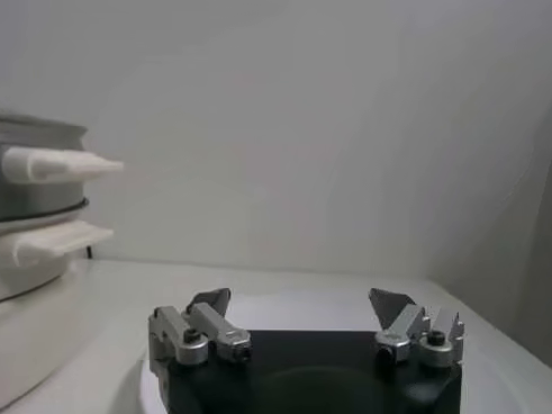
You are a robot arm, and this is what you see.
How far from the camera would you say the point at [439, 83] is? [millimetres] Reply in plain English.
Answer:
The point at [439, 83] has a depth from the camera of 643 mm.
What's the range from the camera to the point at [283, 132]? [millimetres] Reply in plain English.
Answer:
The distance between the lens and the point at [283, 132] is 649 mm.
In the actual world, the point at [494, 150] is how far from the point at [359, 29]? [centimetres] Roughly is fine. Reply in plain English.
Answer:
The distance of the point at [494, 150] from the point at [359, 29] is about 33 cm.
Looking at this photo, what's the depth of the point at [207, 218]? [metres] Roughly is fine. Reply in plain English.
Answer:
The point at [207, 218] is at a depth of 0.67 m.
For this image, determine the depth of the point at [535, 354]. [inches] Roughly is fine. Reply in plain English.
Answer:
The distance from the camera to the point at [535, 354] is 28 in.
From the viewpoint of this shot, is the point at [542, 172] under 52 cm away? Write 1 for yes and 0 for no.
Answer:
0
